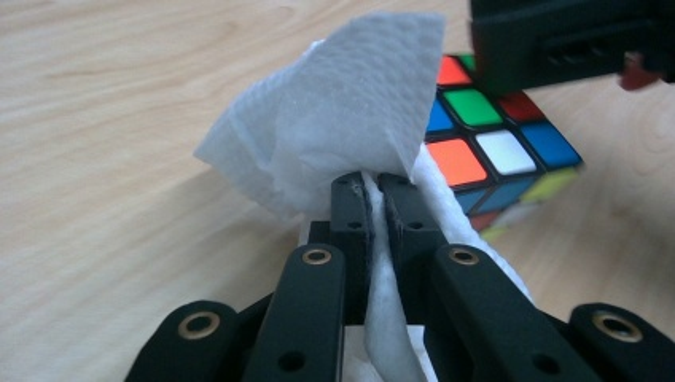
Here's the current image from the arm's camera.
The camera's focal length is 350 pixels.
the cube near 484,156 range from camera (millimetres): 108
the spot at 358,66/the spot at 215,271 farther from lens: spot at 215,271
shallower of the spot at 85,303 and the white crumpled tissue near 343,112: white crumpled tissue near 343,112
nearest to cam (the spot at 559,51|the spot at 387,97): spot at 387,97
